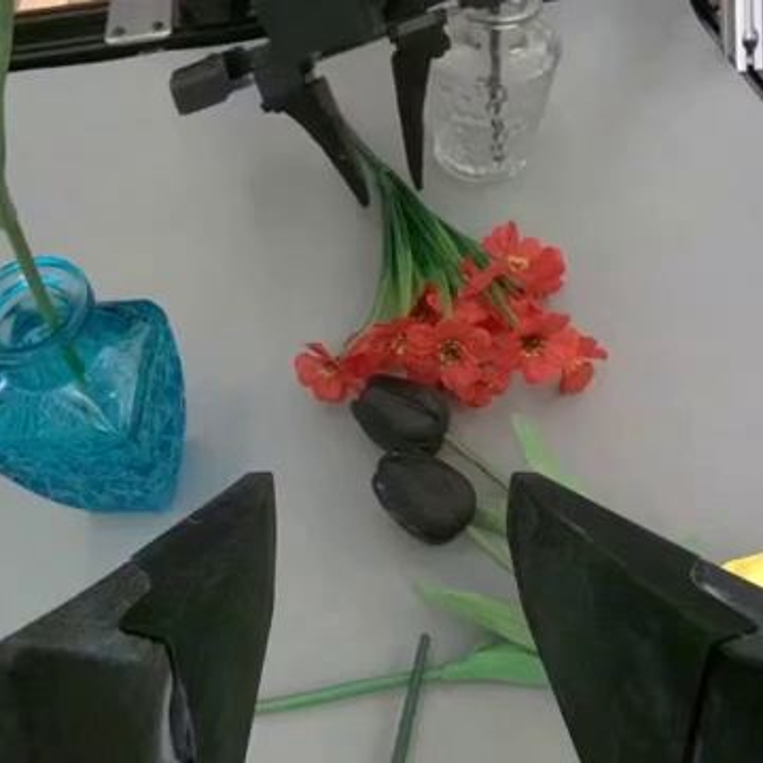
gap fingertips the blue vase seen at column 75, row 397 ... 16.7 centimetres.
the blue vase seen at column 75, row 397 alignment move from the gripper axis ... Left: 10.1 centimetres, down: 3.0 centimetres.
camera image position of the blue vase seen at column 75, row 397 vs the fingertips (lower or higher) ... Higher.
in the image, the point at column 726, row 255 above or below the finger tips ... Above.
